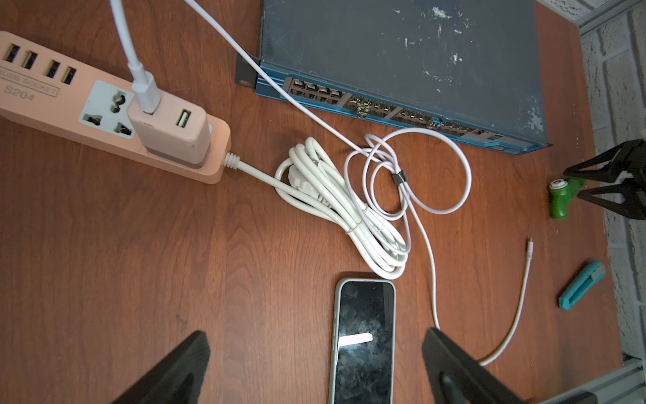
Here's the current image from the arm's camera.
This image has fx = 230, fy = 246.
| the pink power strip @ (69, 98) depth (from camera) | 17cm |
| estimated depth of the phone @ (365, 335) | 25cm |
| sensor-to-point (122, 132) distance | 18cm |
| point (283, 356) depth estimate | 22cm |
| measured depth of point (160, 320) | 19cm |
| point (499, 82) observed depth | 32cm |
